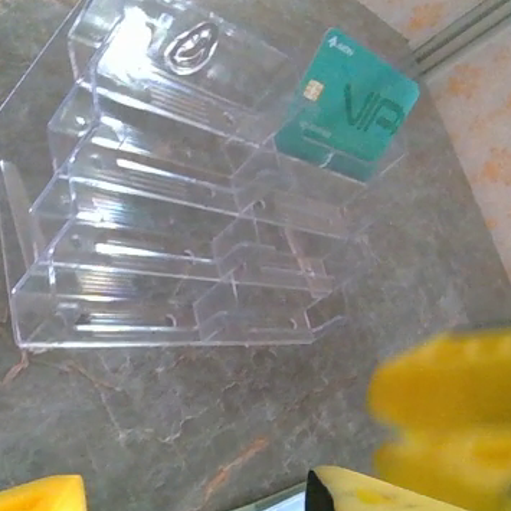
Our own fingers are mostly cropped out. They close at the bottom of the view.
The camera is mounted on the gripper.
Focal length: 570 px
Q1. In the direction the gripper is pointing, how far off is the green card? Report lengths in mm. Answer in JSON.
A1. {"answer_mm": 221}

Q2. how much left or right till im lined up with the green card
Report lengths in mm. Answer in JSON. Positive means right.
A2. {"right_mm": 77}

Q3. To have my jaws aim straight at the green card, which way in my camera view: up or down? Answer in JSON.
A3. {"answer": "up"}

